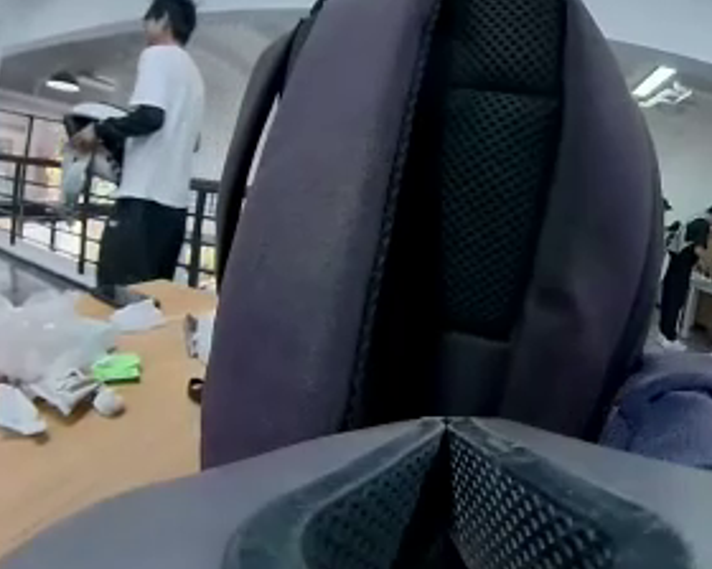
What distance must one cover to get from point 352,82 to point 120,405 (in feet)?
1.61

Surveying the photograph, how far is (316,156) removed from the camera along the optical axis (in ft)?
0.45

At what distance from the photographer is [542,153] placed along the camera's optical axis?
0.11m

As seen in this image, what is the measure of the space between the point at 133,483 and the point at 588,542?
41.4 cm

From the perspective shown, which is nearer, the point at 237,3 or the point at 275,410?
the point at 275,410

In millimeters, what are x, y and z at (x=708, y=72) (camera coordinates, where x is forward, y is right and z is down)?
(1436, 2029, -1224)

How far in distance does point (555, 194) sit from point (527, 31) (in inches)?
2.22

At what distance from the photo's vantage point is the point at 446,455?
0.10 metres

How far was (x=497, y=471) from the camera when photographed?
0.277 ft

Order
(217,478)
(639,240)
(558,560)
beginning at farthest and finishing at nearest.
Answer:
(639,240)
(217,478)
(558,560)

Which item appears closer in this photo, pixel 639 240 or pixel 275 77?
pixel 639 240

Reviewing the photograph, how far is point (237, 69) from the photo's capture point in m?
5.23

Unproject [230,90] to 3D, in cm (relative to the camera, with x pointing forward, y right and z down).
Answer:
(537.8, -199.6, -285.1)

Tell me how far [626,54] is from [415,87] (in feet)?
8.12

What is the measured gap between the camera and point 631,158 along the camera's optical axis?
11.1 centimetres

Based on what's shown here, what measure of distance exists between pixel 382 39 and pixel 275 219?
77 mm

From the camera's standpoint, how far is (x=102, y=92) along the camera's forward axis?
16.772 ft

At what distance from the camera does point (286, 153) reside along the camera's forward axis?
146 mm

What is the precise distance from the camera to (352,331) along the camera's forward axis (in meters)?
0.13

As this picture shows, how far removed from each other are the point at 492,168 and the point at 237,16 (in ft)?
9.90

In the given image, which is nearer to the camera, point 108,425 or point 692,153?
point 108,425

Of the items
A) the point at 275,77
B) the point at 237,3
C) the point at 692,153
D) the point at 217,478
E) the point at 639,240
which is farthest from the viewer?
the point at 692,153

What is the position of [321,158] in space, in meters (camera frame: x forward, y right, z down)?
(0.134, -0.013, -0.045)
